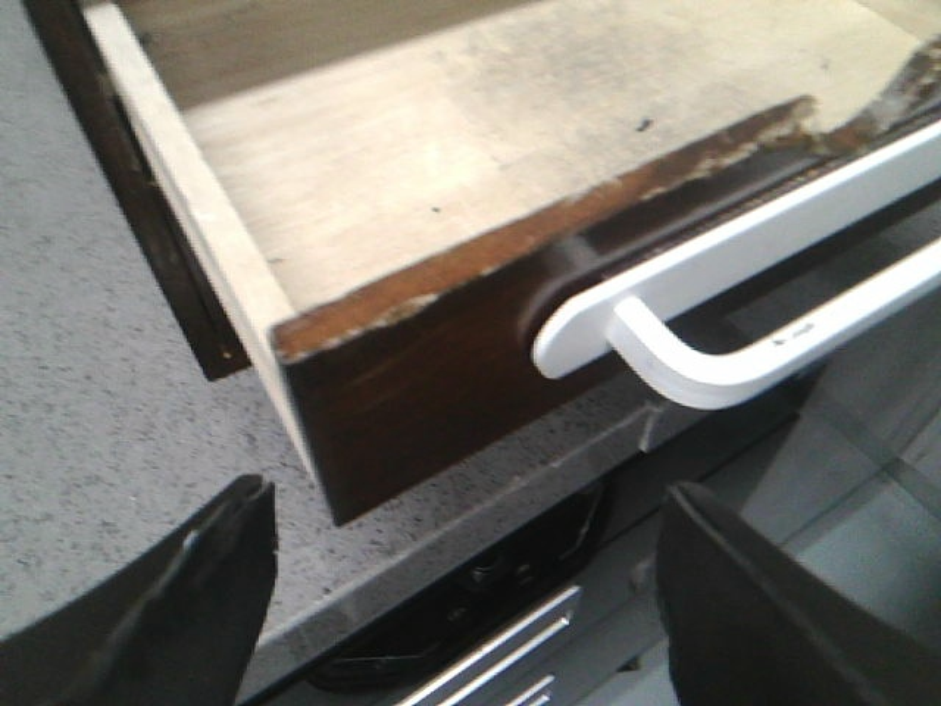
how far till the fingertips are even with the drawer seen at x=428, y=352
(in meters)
0.04m.
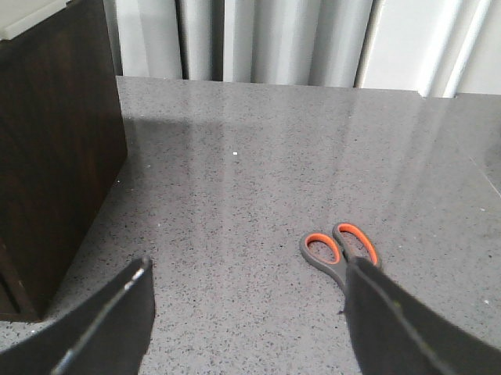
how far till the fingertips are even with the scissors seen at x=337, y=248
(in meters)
0.24m.
